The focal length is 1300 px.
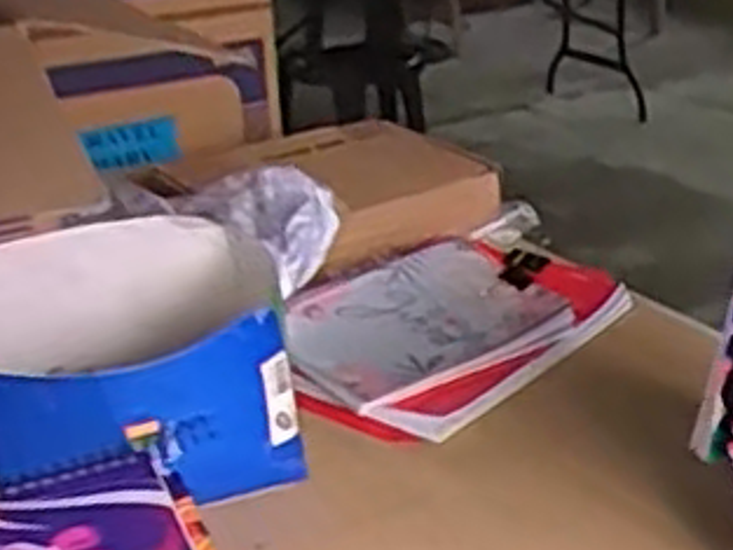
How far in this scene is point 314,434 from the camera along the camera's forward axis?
3.341 feet

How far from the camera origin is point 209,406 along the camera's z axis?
2.889 ft

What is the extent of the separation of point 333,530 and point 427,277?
1.186 ft

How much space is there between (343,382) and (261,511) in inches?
5.83

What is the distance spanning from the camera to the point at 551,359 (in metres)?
1.116

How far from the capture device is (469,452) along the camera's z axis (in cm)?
99.4

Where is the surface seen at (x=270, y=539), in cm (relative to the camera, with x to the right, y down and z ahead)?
(-6.4, 18.1, 90.5)

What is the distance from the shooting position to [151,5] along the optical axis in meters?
1.649

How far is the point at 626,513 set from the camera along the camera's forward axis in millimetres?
921

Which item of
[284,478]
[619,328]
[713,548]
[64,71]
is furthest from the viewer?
[64,71]

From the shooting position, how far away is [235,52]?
5.630 ft

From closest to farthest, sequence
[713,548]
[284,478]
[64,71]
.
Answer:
1. [713,548]
2. [284,478]
3. [64,71]

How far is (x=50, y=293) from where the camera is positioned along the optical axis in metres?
1.045

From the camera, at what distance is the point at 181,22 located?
1676mm

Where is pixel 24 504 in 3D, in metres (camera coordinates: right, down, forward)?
(-0.129, 0.089, 0.524)

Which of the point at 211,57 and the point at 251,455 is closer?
the point at 251,455

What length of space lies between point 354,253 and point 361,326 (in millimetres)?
191

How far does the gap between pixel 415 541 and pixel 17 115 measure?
395 millimetres

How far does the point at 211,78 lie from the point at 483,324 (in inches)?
26.57

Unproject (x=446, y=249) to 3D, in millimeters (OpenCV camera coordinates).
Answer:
(77, -24, 1248)

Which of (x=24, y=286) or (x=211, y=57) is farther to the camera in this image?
(x=211, y=57)

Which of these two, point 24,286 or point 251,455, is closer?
point 251,455

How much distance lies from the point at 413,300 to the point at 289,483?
0.876ft
